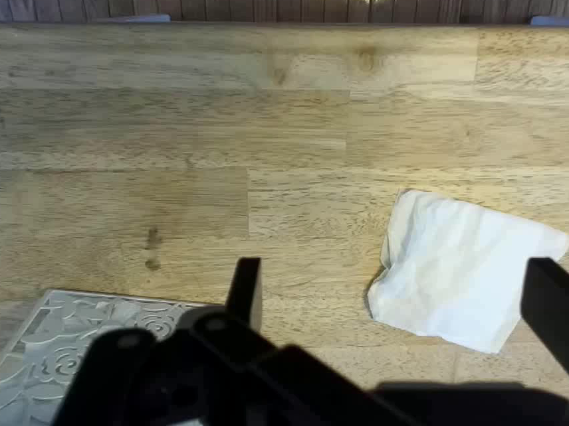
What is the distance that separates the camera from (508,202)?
0.426 meters

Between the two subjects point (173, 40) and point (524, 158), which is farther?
point (524, 158)

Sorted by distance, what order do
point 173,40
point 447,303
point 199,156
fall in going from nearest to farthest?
1. point 173,40
2. point 199,156
3. point 447,303

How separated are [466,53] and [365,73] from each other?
0.261 ft

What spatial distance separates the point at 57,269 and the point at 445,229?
0.346m

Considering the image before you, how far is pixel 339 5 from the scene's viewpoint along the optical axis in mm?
1129

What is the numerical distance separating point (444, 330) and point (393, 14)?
2.919 feet

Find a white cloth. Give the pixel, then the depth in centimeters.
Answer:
(466,269), 44.1 centimeters

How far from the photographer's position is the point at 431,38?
367 millimetres

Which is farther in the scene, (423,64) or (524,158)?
(524,158)

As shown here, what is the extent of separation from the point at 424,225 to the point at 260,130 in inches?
6.53

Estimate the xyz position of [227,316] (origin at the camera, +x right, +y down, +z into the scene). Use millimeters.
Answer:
(-14, 25, 118)

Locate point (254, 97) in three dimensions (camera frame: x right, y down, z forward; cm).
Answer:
(-2.3, -9.1, 38.2)

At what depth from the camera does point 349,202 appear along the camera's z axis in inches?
16.59

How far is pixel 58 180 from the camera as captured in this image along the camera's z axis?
16.03 inches

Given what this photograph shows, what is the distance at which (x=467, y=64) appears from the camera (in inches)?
14.78

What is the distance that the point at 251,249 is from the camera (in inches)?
17.29

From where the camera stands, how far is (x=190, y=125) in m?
0.390
